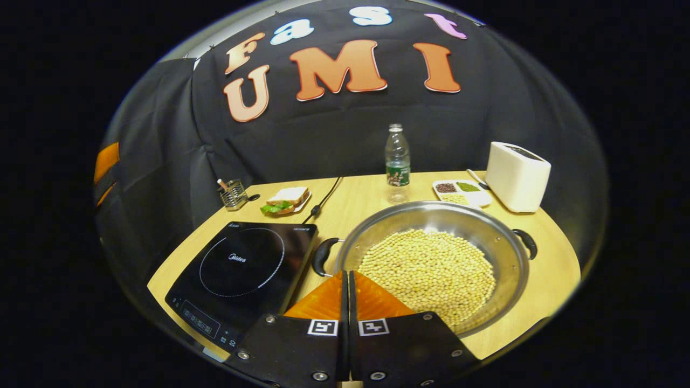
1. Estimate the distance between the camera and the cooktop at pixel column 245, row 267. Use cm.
23.1cm
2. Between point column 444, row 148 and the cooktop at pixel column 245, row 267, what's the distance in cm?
79.1cm
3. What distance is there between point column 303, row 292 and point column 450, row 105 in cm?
81.6cm
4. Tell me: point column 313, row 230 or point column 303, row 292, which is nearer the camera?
Point column 303, row 292
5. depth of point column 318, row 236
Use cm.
36.5cm
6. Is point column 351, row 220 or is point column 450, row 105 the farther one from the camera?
Point column 450, row 105
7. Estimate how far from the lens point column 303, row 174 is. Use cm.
77.5cm
